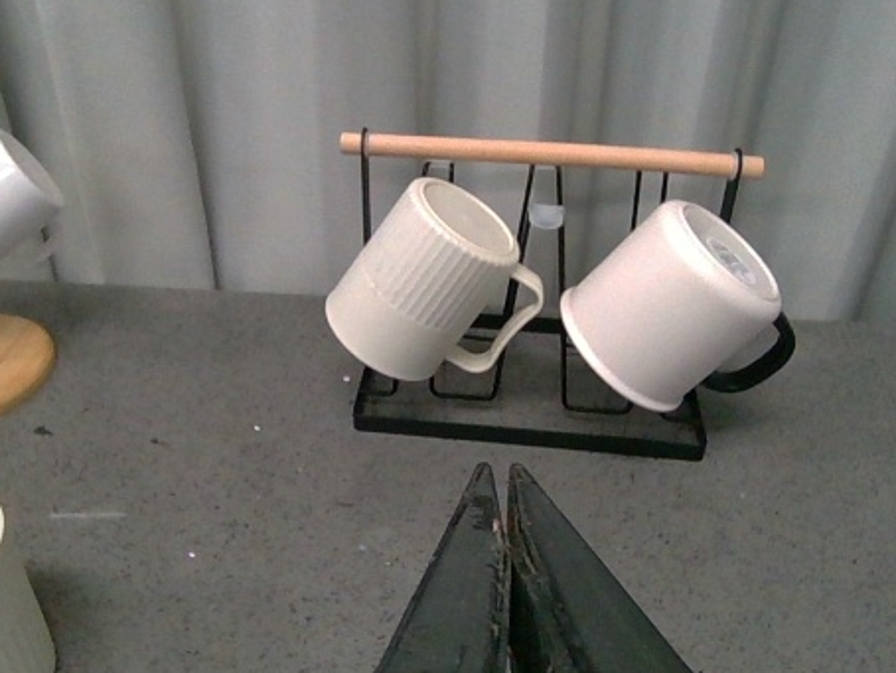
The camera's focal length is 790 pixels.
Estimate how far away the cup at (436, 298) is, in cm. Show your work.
Physical size: about 11.2 cm
Opposite edges: (383, 372), (496, 217)
Size in the image = sqrt((496 - 383)^2 + (372 - 217)^2) = 192 px
Depth = focal length * physical size / size in the image = 790 * 11.2 / 192 = 46.1 cm
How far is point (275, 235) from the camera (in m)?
0.640
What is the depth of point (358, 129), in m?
0.581
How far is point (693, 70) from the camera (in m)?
0.547
